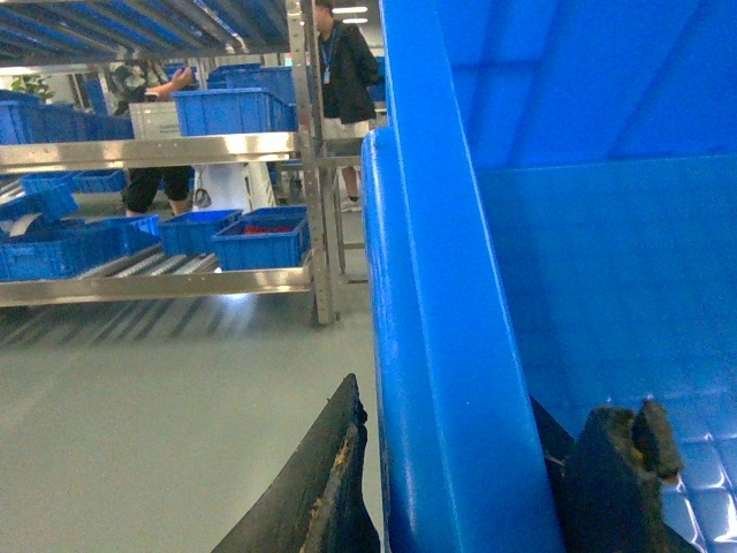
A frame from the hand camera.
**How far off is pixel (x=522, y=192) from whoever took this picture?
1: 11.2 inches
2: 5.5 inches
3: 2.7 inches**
1

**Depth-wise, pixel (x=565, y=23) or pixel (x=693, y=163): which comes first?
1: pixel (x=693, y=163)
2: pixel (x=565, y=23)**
2

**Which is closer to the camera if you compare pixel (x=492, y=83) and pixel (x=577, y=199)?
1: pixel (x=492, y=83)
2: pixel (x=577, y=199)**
1

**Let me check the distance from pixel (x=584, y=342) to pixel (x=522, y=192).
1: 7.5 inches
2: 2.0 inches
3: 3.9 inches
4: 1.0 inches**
3

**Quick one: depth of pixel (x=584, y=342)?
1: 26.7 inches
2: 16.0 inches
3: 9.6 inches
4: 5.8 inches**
3

